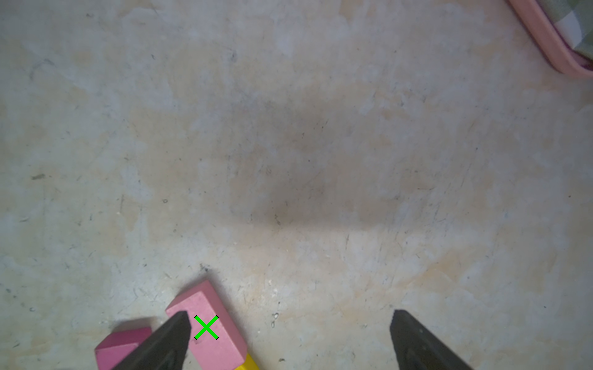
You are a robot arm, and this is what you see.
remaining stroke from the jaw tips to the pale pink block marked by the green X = 0.025 meters.
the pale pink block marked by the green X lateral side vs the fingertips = Left.
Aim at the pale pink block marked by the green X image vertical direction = Down.
